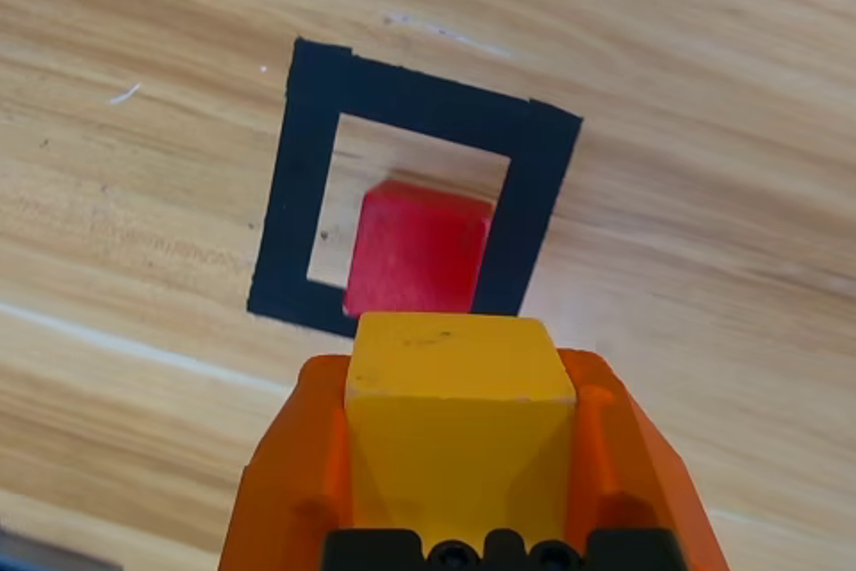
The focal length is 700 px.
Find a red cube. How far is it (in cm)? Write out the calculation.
Pixel: (421, 238)
Edge pixels: (356, 244), (478, 268)
Apparent size = sqrt((478 - 356)^2 + (268 - 244)^2) = 124 px
Physical size: about 3.9 cm
Depth = focal length * physical size / apparent size = 700 * 3.9 / 124 = 22.0 cm
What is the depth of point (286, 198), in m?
0.260
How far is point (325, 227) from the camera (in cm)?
26.2
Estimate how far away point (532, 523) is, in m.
0.129
